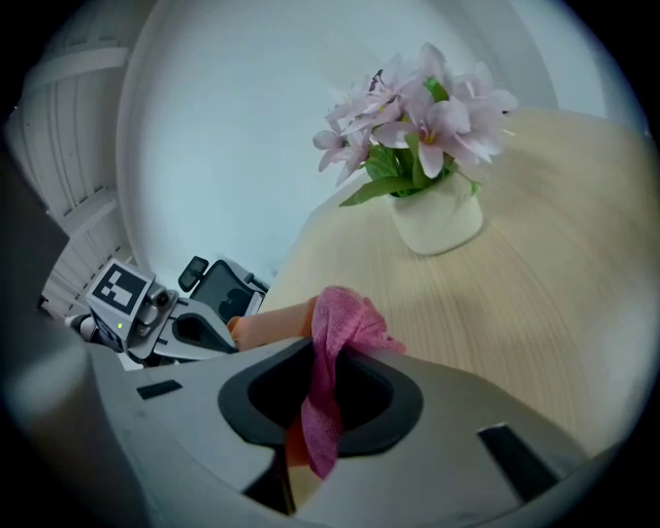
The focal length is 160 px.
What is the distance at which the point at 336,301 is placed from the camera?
9.8 cm

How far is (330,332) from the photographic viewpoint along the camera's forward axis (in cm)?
8.8

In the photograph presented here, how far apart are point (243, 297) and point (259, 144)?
122.4 cm

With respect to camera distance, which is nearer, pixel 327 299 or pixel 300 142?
pixel 327 299

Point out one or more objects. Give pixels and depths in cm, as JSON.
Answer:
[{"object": "pink cloth", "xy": [336, 318], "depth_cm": 9.1}]

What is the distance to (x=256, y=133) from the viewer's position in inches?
24.63

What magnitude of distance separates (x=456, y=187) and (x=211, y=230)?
154.1 cm

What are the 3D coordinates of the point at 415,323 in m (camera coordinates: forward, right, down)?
(0.132, 0.085, 0.059)

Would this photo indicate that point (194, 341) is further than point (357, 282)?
No

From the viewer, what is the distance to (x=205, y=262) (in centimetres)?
120.0

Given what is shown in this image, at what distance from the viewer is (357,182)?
647 millimetres

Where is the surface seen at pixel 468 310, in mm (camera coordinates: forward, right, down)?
(102, 121, 41)

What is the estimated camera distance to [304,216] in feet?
3.027

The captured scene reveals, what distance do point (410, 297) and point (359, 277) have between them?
0.092 meters

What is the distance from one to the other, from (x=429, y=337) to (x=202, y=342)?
249 mm

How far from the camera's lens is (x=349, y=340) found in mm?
87

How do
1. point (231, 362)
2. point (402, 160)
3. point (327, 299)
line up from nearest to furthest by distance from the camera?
point (231, 362) → point (327, 299) → point (402, 160)

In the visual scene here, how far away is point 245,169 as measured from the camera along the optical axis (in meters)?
0.771
